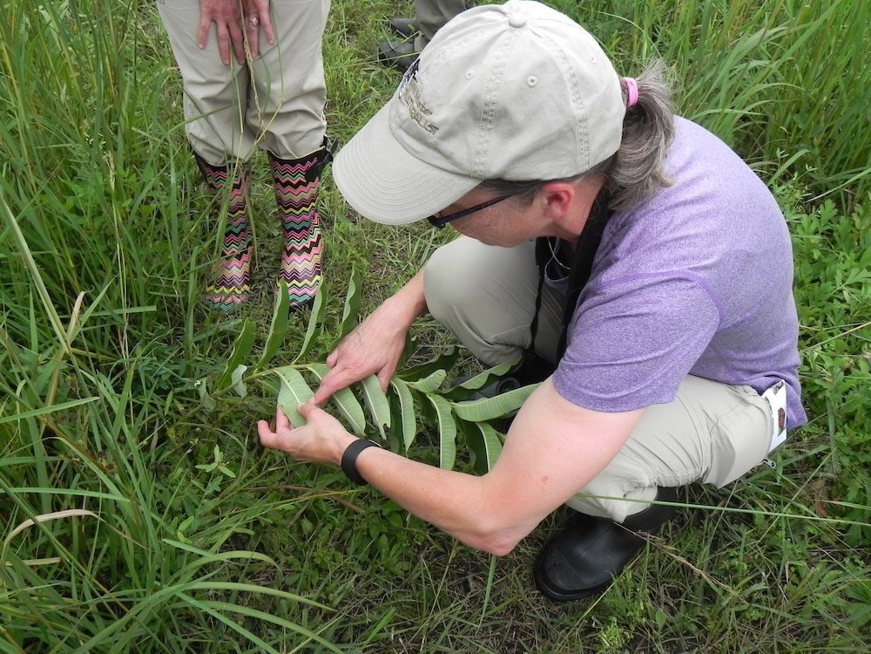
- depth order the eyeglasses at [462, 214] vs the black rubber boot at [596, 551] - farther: the black rubber boot
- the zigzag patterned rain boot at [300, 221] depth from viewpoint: 2.20 m
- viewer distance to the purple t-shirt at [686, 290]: 1.44 m
